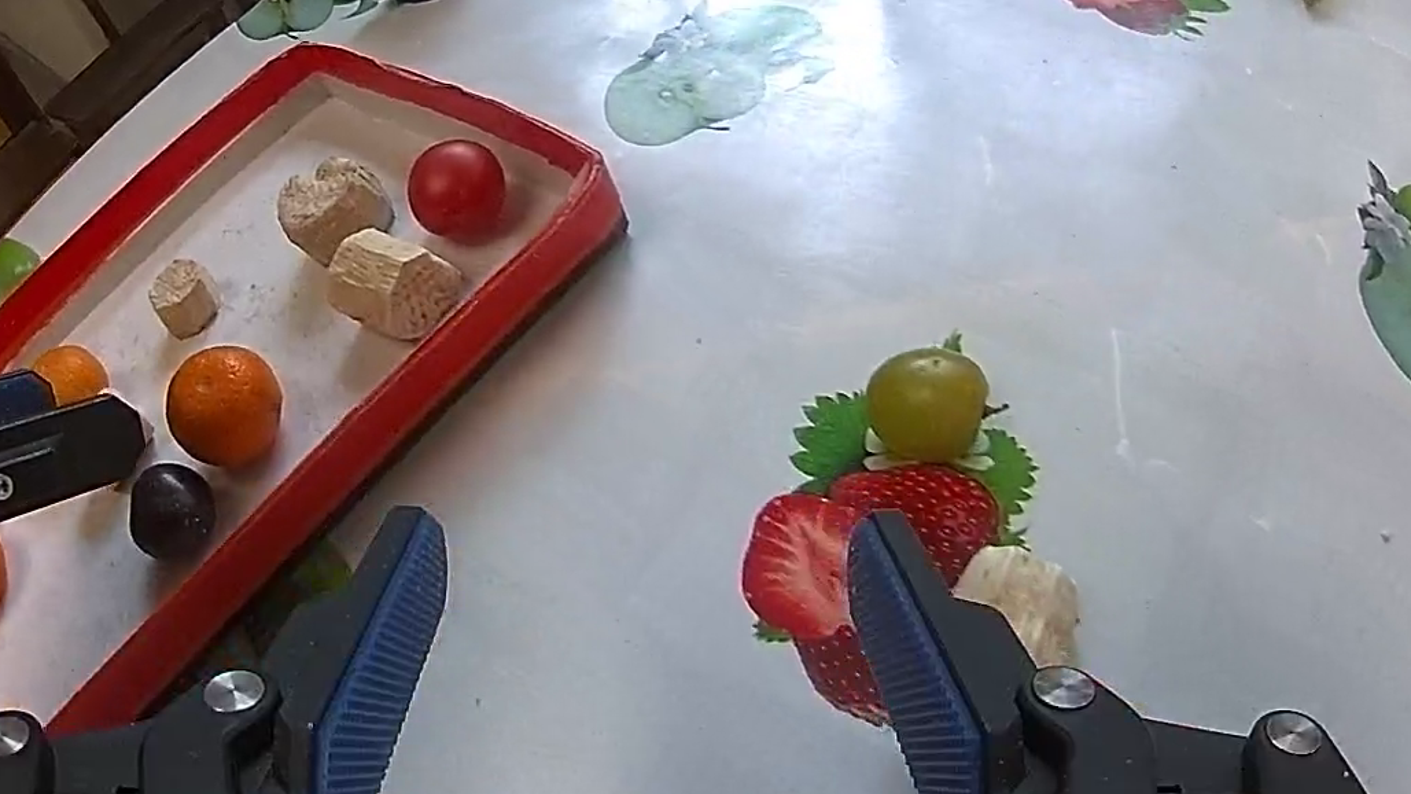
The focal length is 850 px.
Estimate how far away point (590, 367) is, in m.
0.229
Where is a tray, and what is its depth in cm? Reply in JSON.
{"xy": [96, 628], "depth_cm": 20.6}
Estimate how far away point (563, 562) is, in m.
0.194
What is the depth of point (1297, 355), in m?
0.172
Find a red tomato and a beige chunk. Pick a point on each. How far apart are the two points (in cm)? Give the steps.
Red tomato: pixel (455, 187), depth ~ 25.6 cm
Beige chunk: pixel (394, 286), depth ~ 23.3 cm
Gap across the image ~ 3.3 cm
Depth gap = 25.6 - 23.3 = 2.3 cm
Straight-line distance = sqrt(gap across the image**2 + depth gap**2) = sqrt(3.3**2 + 2.3**2) = 4.0 cm
